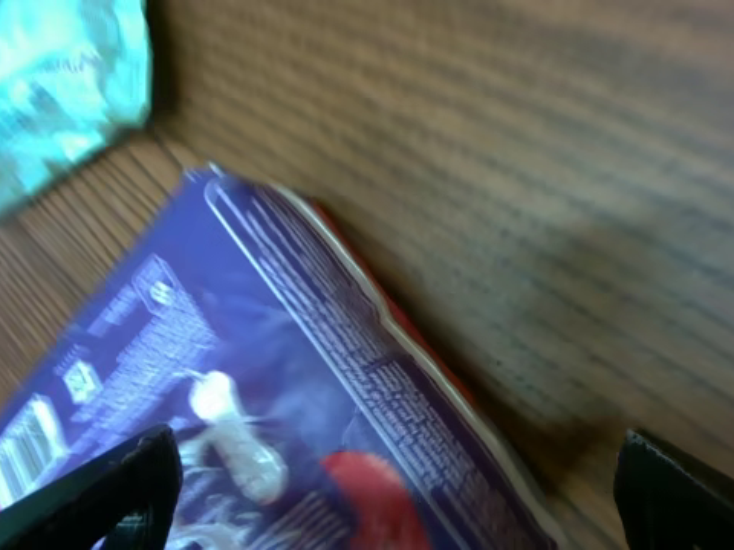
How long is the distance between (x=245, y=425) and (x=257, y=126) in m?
0.108

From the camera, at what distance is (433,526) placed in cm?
10.0

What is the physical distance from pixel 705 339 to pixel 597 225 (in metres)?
0.039

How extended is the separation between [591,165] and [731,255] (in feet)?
0.135

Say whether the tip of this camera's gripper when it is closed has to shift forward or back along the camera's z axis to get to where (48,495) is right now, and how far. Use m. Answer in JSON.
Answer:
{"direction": "back", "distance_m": 0.026}

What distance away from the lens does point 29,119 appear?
0.180 meters

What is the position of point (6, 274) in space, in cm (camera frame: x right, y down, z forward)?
(-16.0, 0.0, 22.8)

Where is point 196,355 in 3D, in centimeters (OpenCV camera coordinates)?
(-3.9, 1.9, 11.7)

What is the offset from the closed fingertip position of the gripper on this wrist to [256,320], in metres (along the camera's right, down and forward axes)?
(-0.030, -0.024, 0.017)

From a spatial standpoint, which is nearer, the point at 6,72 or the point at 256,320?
the point at 256,320

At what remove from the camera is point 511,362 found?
0.454 ft

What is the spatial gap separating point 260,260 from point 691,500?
91mm

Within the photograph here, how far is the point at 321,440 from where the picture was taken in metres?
0.106

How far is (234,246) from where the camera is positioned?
0.114 meters

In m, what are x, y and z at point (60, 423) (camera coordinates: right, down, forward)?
(-0.078, 0.038, 0.130)

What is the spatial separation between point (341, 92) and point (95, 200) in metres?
0.115

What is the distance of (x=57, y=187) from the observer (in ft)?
0.709

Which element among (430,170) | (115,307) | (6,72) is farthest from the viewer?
(6,72)

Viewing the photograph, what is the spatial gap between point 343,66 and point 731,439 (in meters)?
0.153

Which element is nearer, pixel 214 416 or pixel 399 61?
pixel 214 416

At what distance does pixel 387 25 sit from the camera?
0.157 meters

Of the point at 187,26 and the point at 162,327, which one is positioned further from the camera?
the point at 187,26

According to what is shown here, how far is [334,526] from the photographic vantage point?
0.342 feet

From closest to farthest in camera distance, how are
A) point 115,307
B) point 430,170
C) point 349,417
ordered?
point 349,417, point 115,307, point 430,170

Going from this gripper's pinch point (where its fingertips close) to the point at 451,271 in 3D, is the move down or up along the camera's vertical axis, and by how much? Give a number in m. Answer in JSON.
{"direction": "up", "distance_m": 0.036}

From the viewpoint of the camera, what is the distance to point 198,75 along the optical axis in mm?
187

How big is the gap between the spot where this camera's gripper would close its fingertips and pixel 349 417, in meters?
0.014
